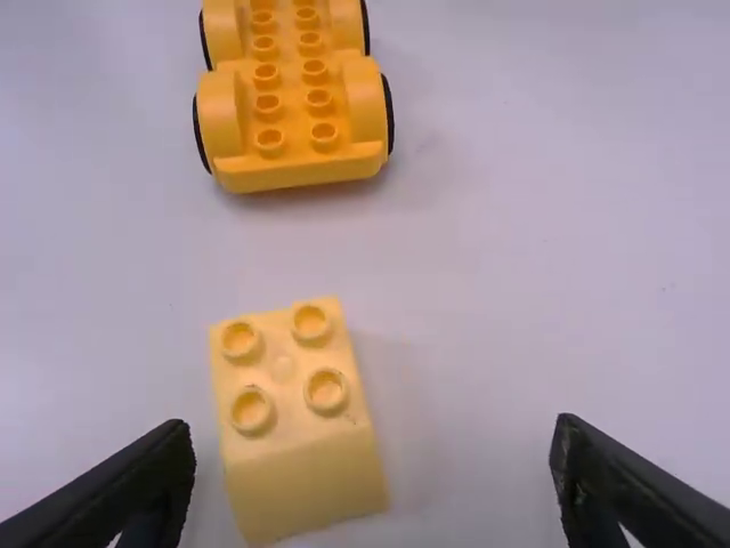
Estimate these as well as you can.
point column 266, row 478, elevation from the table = 2 cm.
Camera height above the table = 12 cm.
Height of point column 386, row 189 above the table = 0 cm.
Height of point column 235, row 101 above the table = 3 cm.
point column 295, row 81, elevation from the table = 2 cm.
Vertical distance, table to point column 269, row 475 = 2 cm.
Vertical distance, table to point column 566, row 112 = 0 cm.
